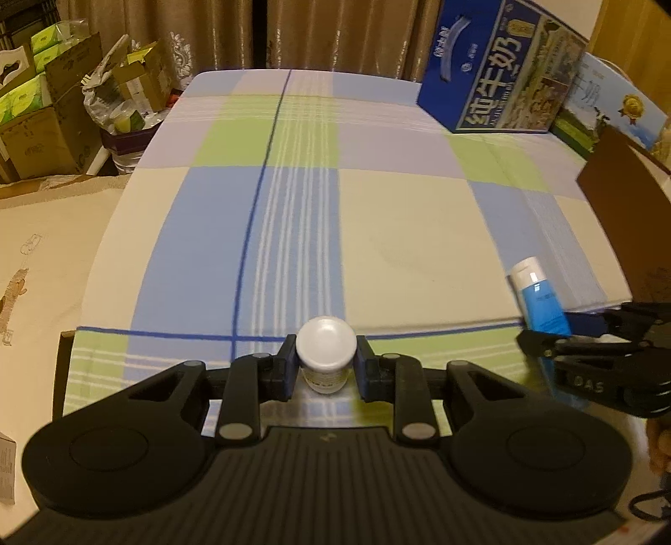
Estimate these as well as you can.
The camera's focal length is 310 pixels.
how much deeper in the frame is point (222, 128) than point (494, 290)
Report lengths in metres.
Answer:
0.091m
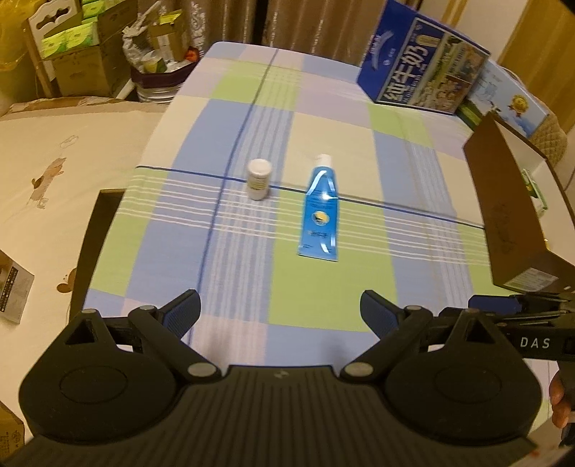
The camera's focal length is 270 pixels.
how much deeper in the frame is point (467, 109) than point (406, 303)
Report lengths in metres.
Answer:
0.262m
